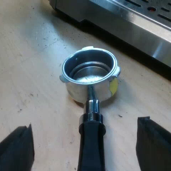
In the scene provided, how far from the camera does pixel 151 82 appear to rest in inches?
10.54

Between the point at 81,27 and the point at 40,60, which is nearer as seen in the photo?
the point at 40,60

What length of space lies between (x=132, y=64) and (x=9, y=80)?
159mm

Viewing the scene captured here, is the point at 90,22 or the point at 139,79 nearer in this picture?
the point at 139,79

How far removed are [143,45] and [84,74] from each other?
0.078 m

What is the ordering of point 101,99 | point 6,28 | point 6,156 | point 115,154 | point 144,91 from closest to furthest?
point 6,156 < point 115,154 < point 101,99 < point 144,91 < point 6,28

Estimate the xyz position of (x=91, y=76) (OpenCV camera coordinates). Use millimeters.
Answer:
(7, -11, 253)

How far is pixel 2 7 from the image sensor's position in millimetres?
383

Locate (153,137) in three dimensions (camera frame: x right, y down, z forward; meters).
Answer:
(0.029, 0.022, 0.096)

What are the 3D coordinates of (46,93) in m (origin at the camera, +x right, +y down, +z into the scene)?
(-0.046, 0.010, 0.257)

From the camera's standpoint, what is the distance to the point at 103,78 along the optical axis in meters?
0.214

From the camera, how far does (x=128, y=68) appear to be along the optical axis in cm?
28.3

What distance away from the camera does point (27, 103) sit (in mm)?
247

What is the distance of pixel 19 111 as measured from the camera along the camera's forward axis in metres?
0.240

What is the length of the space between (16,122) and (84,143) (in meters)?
0.086

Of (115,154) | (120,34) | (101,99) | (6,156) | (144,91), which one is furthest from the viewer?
(120,34)

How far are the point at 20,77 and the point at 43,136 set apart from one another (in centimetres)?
9.0

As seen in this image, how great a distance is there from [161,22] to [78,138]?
160mm

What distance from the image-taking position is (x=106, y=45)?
1.034ft

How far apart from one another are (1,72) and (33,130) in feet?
0.327

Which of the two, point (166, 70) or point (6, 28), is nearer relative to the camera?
point (166, 70)

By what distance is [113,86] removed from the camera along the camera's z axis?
0.745 feet

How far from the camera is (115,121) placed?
0.231m
